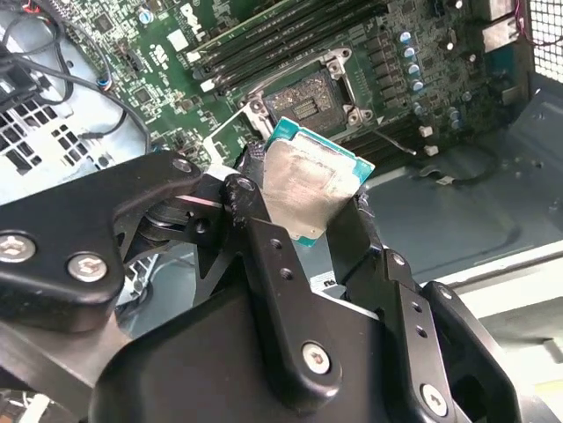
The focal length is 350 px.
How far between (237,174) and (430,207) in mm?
213

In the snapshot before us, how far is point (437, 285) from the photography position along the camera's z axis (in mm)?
114

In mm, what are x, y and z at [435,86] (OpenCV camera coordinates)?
(130, -103, 291)

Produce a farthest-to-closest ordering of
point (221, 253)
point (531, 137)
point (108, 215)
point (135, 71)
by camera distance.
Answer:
point (135, 71)
point (531, 137)
point (221, 253)
point (108, 215)

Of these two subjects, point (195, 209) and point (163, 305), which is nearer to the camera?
point (195, 209)

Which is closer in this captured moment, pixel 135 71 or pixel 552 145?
pixel 552 145

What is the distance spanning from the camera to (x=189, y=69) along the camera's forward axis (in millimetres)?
285

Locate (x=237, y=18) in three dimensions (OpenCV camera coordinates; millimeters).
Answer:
(-32, -145, 264)

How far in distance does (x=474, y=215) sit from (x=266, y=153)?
189 millimetres

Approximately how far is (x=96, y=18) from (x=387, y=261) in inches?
11.16

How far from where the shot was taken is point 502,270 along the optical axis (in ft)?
0.676

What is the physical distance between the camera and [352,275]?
0.129 m

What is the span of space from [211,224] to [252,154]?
0.127 feet

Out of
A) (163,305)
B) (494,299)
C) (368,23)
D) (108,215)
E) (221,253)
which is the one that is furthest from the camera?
(163,305)

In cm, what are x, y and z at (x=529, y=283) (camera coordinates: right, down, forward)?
(15.1, 4.5, 21.0)

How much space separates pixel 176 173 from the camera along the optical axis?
0.325 ft

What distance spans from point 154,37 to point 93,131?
0.371ft

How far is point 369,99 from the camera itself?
29.7 centimetres

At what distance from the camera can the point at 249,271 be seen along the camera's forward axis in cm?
8.1

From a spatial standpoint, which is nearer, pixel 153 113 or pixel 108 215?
pixel 108 215

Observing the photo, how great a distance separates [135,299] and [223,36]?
0.827ft

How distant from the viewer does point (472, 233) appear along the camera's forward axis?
241mm

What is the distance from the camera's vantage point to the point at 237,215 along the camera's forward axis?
0.098 metres
